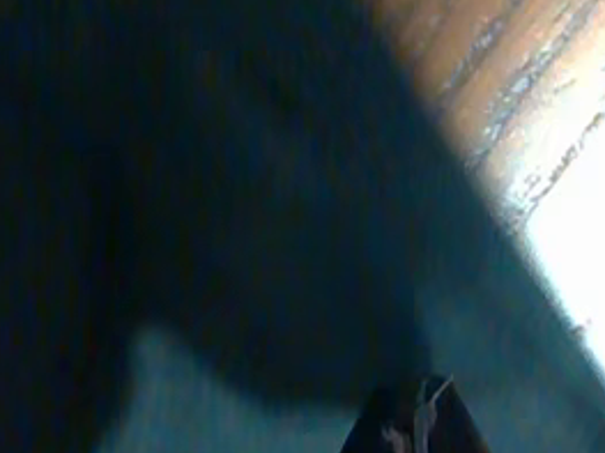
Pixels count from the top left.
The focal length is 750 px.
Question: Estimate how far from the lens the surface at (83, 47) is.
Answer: approx. 9.4 centimeters

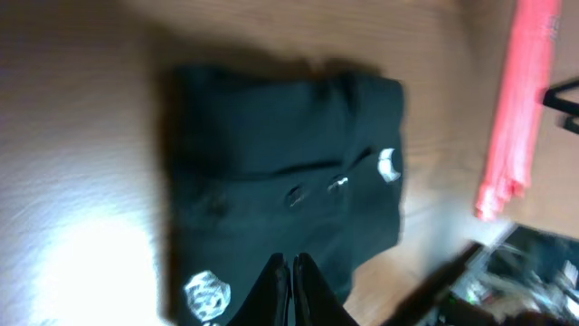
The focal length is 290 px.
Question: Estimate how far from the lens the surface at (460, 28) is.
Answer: approx. 38.5 centimeters

